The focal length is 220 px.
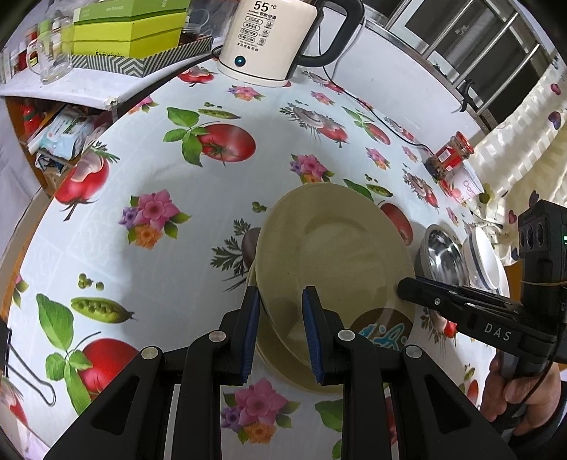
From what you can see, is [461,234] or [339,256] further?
[461,234]

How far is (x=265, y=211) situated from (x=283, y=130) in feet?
0.47

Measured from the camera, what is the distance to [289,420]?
0.13 meters

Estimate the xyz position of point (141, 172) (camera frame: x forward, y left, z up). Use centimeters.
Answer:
(17.5, 13.3, 5.5)

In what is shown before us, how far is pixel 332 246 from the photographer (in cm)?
16.8

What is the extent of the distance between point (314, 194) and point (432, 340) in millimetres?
242

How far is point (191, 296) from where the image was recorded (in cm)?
14.8

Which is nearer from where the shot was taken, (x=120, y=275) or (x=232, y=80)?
(x=120, y=275)

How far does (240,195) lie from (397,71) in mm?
644

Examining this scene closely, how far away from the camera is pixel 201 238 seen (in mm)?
172

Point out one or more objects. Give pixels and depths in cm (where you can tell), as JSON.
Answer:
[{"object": "white bowl", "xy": [485, 258]}, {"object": "red-lidded jar", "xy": [449, 156], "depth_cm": 40.1}, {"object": "cream kettle", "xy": [269, 36]}, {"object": "beige plate", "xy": [334, 254], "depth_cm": 16.5}]

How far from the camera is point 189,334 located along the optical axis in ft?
0.44

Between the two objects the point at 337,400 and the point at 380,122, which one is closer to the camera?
the point at 337,400

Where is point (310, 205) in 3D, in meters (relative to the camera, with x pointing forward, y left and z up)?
(0.168, -0.020, 0.019)

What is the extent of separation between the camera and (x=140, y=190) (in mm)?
168

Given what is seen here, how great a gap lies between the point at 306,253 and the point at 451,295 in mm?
115

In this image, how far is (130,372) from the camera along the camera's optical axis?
0.165 ft

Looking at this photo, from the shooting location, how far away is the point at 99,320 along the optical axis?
109 millimetres
